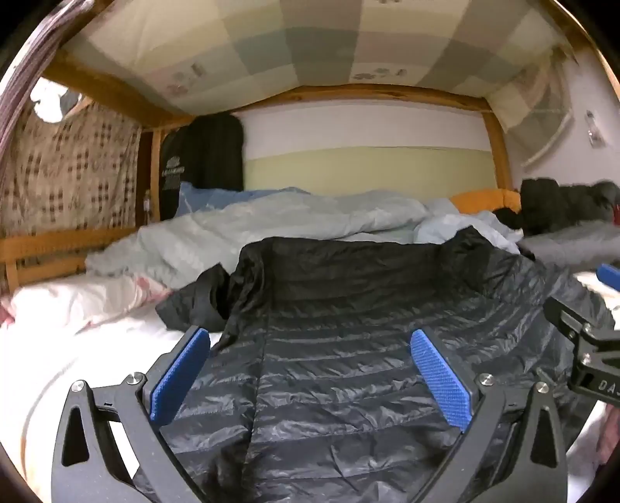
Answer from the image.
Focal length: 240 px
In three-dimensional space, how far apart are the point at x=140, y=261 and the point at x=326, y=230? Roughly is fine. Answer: 55cm
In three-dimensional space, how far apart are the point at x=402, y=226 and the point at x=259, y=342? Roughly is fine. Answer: 66cm
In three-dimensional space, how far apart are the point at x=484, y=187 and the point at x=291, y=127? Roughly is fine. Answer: 110cm
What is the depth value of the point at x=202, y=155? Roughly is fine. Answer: 101cm
